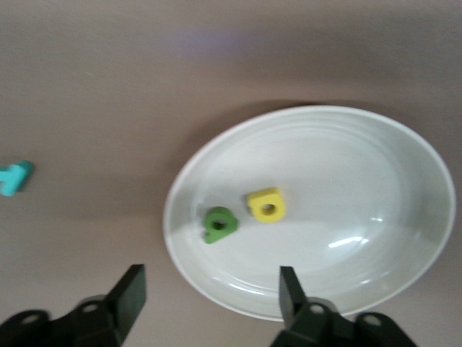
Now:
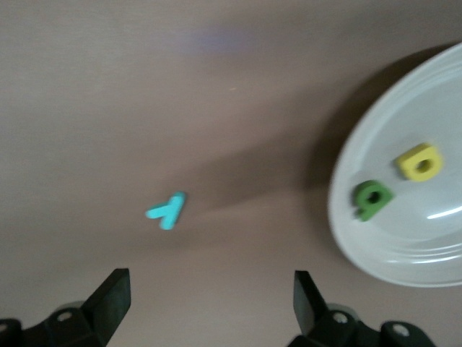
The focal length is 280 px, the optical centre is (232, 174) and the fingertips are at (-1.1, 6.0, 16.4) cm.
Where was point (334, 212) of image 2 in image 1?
[167, 223]
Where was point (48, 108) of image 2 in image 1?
out of view
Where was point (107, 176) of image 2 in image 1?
out of view
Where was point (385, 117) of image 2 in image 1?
[238, 152]
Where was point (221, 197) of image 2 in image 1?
[73, 181]
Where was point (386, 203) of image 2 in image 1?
[230, 233]
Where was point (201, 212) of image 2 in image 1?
[48, 188]
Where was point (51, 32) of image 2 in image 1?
out of view
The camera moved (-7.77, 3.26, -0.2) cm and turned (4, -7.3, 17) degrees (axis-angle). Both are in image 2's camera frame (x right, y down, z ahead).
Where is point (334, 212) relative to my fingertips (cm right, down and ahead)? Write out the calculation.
Match in image 1: (167, 223)
Lens distortion: small
Corrected for the turn = (167, 223) rotated by (-4, 7.3, -17) degrees = (222, 254)
Parallax in x = 222 - 334 = -112 px
Pixels from centre = 222 - 232 = -10 px
Depth = (focal length * move right - pixels from centre * move ahead) / parallax = (280 * (-7.77) - (-10) * (-0.2)) / (-112) = (-2175.6 - 2) / (-112) = -2177.6 / (-112) = 19.4 cm
Right of the camera = (x - centre x) * depth / focal length = (334 - 232) * 19.4 / 280 = 7.1 cm
Down from the camera = (y - centre y) * depth / focal length = (212 - 174) * 19.4 / 280 = 2.6 cm
From the fingertips = (right, down, depth) - fingertips = (7.1, 2.6, 19.4) - (-1.1, 6.0, 16.4) = (8.2, -3.4, 3.0) cm
Between the fingers? no
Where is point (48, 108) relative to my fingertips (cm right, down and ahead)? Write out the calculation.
Match in image 1: out of view, so can't triangulate
Depth by eye: about 19.3 cm
Right of the camera = (x - centre x) * depth / focal length = (48 - 232) * 19.3 / 280 = -12.7 cm
Down from the camera = (y - centre y) * depth / focal length = (108 - 174) * 19.3 / 280 = -4.5 cm
From the fingertips = (right, down, depth) - fingertips = (-12.7, -4.5, 19.3) - (-1.1, 6.0, 16.4) = (-11.6, -10.5, 2.9) cm
Between the fingers? no
